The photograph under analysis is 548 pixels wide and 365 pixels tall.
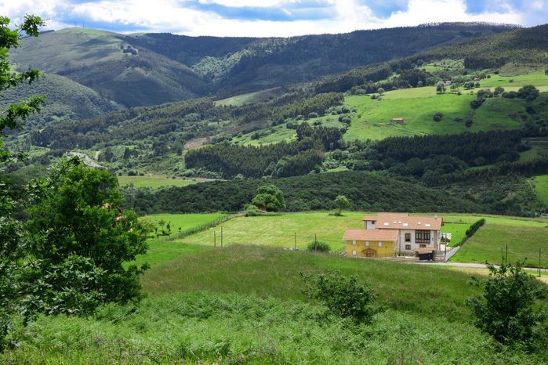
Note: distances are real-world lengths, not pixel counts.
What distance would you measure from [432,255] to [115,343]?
2792 inches

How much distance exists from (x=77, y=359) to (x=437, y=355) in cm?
1243

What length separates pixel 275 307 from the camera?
32.8 metres

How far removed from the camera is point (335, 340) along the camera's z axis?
18.9 m

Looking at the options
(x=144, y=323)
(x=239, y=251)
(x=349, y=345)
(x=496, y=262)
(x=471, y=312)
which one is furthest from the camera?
(x=496, y=262)

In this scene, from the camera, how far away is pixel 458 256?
7822 centimetres

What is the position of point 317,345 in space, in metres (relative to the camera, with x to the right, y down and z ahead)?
(1.43, 5.30, 17.40)

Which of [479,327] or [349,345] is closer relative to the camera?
[349,345]

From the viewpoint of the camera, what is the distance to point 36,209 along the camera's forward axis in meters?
23.4

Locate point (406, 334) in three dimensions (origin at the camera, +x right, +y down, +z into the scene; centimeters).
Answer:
(613, 702, 2473)

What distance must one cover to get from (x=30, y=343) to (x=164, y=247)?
56.2 m

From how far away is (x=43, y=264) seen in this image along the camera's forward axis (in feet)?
55.6

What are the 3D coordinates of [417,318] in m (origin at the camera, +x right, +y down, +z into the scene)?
(10.16, 9.63, 37.83)

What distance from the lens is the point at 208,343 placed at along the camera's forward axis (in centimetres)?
1356

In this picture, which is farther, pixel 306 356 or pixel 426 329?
pixel 426 329

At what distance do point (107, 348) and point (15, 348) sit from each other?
6.78ft

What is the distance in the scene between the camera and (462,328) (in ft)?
105

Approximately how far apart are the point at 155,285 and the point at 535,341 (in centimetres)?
3026

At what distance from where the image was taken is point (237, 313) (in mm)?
30175

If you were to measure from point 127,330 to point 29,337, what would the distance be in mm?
5393

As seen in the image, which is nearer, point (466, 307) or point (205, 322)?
point (205, 322)

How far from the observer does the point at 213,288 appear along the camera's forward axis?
45.4m

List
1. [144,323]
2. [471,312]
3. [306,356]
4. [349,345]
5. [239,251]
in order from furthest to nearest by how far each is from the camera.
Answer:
[239,251] > [471,312] > [144,323] > [349,345] > [306,356]
